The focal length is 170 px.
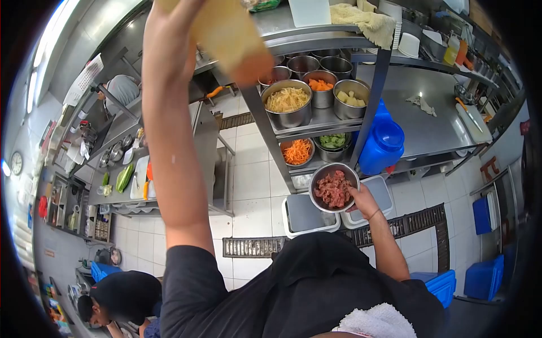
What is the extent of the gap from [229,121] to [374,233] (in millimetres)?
2177

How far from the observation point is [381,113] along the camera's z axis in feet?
1.730

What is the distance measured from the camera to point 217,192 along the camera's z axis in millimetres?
1556

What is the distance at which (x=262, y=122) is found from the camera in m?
0.454

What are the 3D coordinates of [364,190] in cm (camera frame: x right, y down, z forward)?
(29.8, 6.3, 49.1)

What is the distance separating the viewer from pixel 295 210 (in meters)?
0.880

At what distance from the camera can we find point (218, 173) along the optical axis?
1.635 meters

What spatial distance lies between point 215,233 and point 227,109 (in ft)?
5.531

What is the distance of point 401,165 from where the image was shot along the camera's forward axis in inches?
40.17

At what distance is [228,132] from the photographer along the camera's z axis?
6.845ft

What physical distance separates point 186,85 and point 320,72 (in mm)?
476

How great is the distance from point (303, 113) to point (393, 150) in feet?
1.171

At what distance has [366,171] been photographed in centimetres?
66.6

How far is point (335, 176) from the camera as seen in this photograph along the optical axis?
0.584 metres

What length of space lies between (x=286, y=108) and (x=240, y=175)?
1418 millimetres

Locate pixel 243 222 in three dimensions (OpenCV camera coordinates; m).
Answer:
(-0.254, 0.495, 1.611)

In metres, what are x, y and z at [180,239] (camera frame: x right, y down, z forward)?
(-0.155, 0.118, 0.254)

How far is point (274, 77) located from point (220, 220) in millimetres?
1562
